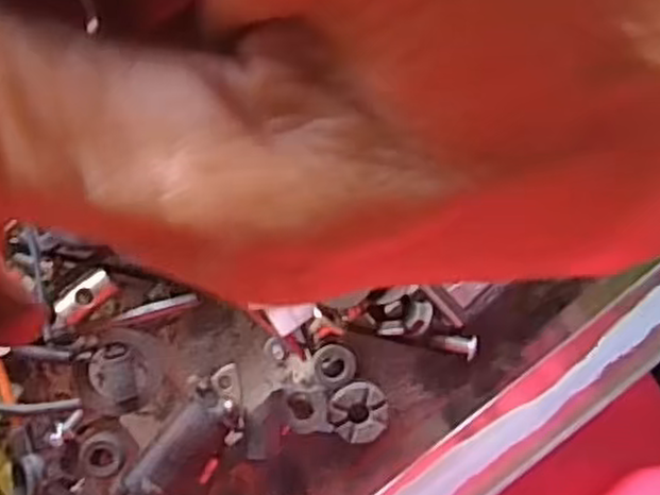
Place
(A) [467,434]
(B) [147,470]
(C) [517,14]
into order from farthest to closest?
(A) [467,434], (B) [147,470], (C) [517,14]

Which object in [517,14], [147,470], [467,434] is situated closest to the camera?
[517,14]

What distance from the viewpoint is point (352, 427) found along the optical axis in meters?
0.29

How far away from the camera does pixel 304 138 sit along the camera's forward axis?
74 mm

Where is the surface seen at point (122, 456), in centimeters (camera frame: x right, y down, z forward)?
(-7.4, 7.5, 28.4)

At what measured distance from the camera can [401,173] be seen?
7.5 centimetres

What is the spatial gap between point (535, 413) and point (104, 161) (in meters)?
0.27

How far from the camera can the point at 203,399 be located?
0.909 feet

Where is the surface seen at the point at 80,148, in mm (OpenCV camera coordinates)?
(-22, -9, 70)

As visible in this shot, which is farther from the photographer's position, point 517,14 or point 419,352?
point 419,352

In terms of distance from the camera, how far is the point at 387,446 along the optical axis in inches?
11.89

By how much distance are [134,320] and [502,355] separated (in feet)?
0.45

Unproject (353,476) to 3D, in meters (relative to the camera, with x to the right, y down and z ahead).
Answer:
(0.009, 0.087, 0.301)

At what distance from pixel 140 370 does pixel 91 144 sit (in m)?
0.23

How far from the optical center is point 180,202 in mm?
72

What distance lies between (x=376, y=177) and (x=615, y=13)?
0.084 feet

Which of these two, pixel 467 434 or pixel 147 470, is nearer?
pixel 147 470

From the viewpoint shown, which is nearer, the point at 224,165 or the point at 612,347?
the point at 224,165

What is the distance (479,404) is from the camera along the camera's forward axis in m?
0.30

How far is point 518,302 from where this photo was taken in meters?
0.30

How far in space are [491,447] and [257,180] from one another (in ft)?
0.85

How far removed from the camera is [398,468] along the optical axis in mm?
304
